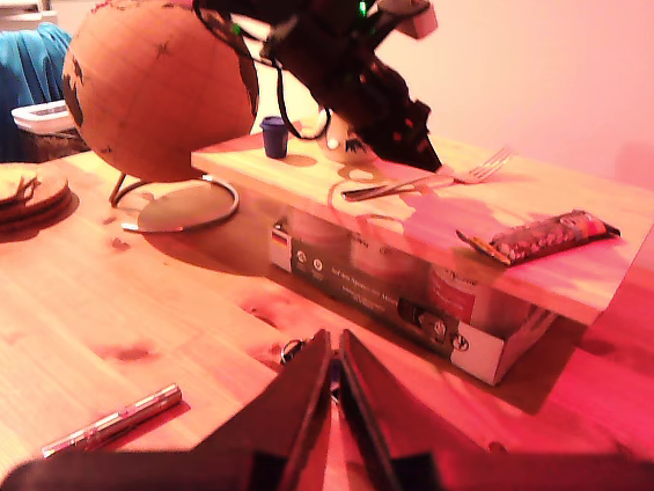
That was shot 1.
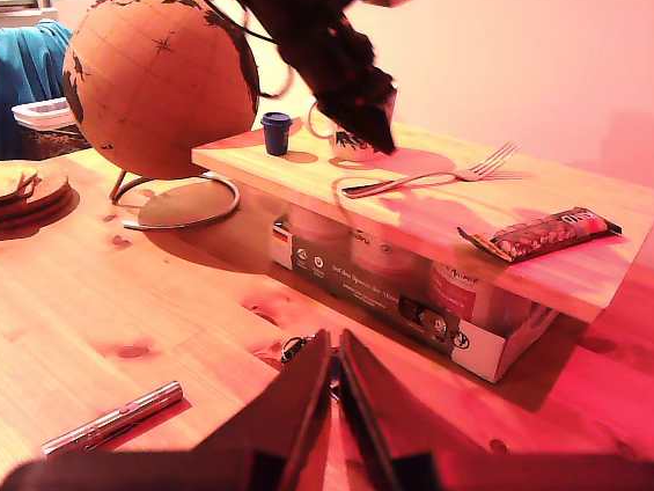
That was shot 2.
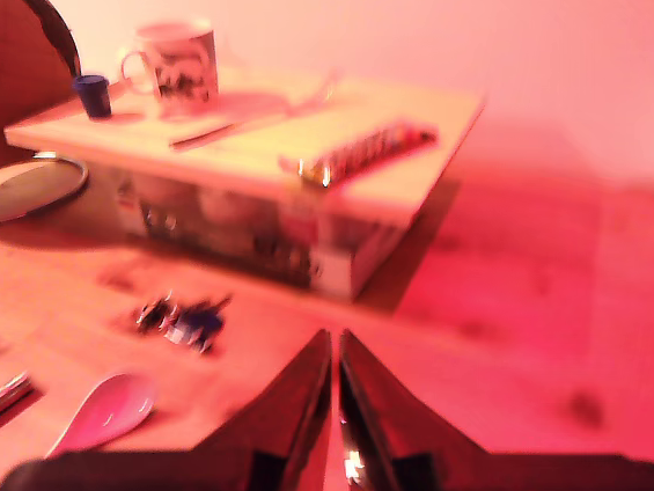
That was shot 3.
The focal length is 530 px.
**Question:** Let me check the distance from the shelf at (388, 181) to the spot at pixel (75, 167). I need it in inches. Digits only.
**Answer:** 22.6

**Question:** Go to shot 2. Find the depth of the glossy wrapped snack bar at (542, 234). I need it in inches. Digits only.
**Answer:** 17.6

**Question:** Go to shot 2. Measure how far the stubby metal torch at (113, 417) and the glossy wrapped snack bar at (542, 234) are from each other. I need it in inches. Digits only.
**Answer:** 15.1

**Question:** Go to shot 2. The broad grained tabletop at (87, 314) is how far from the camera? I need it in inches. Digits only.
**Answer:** 22.3

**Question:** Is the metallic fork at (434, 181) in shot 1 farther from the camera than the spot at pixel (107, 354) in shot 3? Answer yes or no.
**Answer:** Yes.

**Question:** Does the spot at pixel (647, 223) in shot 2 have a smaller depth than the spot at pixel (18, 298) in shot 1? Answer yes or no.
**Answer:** Yes.

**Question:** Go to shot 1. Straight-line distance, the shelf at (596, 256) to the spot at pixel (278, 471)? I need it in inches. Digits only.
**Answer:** 17.7

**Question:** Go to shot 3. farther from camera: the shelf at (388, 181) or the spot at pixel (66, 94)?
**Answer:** spot at pixel (66, 94)

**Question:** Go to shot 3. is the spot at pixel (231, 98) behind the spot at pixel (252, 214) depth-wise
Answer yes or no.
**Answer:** Yes.

